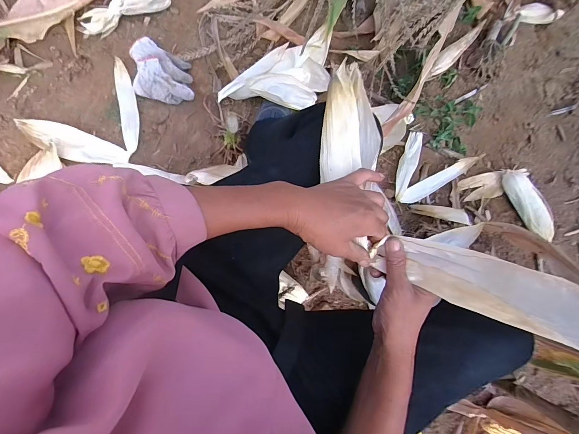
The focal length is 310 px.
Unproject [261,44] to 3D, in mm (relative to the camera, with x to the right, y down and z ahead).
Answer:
(-74, -462, 832)

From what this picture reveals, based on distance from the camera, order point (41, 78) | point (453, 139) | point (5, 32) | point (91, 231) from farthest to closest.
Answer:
point (453, 139) → point (41, 78) → point (5, 32) → point (91, 231)

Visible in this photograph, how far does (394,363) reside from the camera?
1.067ft

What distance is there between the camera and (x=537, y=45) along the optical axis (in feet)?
3.224

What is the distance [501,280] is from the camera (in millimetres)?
291

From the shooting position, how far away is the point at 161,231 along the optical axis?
0.793 feet

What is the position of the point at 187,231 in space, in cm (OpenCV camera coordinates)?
(-8.6, 1.2, 26.1)

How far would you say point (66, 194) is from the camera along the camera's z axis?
214 millimetres

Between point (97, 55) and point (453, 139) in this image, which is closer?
point (97, 55)

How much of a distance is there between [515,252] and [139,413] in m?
1.033

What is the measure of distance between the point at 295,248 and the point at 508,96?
90.8 centimetres

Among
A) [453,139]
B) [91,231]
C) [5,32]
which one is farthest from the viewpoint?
[453,139]

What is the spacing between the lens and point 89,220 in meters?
0.209

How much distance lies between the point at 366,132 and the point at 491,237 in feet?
2.186

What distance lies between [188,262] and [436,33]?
85.6 centimetres

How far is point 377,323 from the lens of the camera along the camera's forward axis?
34.5cm

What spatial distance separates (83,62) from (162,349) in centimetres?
86.0

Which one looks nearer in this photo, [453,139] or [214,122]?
[214,122]

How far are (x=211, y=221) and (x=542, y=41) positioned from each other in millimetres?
1266

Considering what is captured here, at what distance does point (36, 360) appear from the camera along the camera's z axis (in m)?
0.146

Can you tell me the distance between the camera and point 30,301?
0.164m

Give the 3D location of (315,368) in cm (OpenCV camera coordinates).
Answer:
(3.2, 18.2, 37.2)

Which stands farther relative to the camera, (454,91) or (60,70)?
(454,91)
